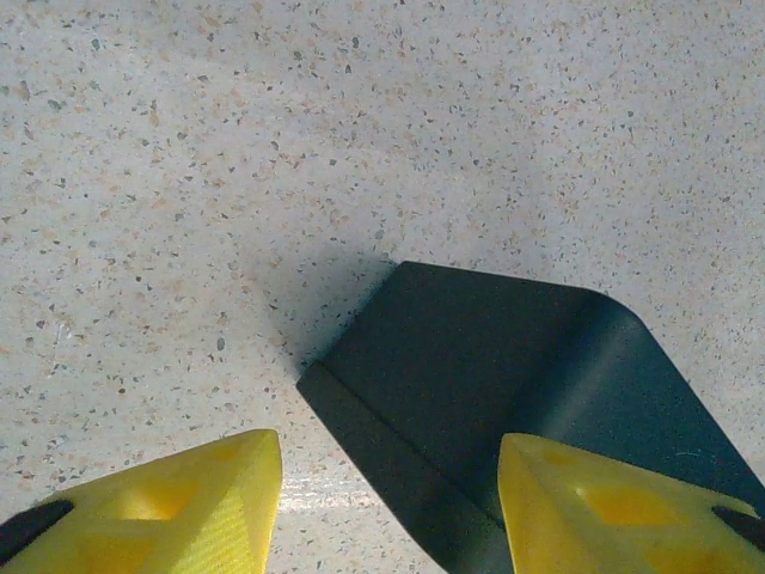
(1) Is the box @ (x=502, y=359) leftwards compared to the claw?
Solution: No.
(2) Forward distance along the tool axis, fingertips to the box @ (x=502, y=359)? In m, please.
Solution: 0.037 m.
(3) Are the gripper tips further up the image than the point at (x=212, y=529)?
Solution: Yes.
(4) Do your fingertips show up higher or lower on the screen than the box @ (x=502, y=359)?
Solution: Lower.
